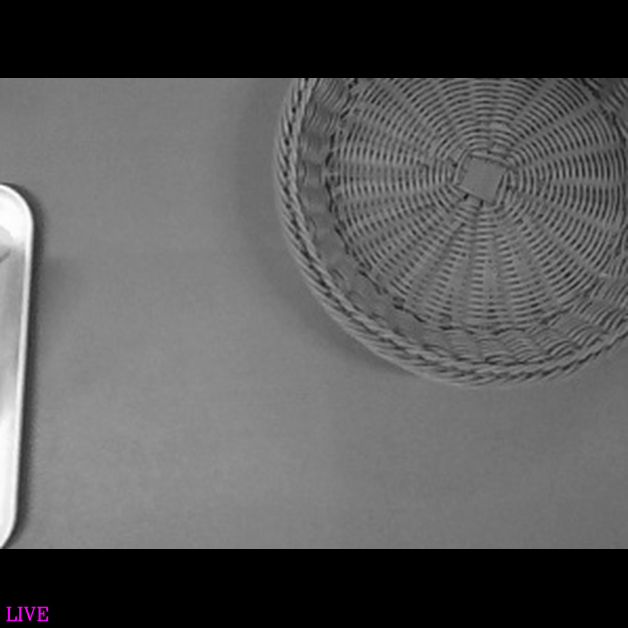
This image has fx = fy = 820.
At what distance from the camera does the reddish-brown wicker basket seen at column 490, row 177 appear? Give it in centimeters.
Somewhere near 58.2 centimetres.
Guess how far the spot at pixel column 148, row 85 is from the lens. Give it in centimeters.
60.7 centimetres from the camera.
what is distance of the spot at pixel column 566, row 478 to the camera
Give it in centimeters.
Somewhere near 58.4 centimetres.
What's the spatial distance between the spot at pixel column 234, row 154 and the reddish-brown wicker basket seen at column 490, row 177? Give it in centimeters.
Somewhere around 19.0 centimetres.
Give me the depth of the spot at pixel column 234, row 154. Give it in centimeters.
The spot at pixel column 234, row 154 sits about 60.2 centimetres away.
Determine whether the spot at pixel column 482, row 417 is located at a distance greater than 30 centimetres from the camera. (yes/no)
yes
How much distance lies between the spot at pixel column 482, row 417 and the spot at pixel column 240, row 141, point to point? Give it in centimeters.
It's about 26.6 centimetres.
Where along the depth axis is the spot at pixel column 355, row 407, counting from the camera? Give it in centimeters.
The depth is 59.0 centimetres.
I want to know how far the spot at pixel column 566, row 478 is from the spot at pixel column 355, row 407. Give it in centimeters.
About 15.4 centimetres.
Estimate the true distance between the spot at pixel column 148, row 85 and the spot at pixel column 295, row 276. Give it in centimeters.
18.5 centimetres or so.
